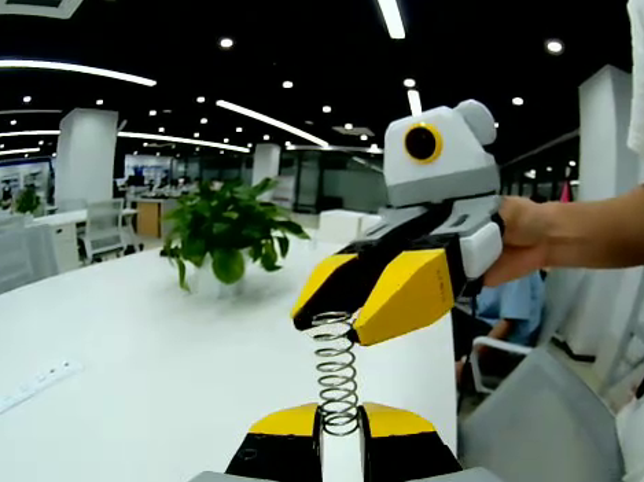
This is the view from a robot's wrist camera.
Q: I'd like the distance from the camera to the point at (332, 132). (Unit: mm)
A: 5806 millimeters
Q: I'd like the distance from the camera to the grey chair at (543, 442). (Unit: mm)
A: 174 millimeters
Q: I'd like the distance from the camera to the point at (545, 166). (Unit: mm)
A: 4038 millimeters
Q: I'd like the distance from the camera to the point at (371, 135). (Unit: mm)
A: 5805 millimeters
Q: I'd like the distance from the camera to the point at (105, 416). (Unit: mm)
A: 256 millimeters
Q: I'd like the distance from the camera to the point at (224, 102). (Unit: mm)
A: 4804 millimeters
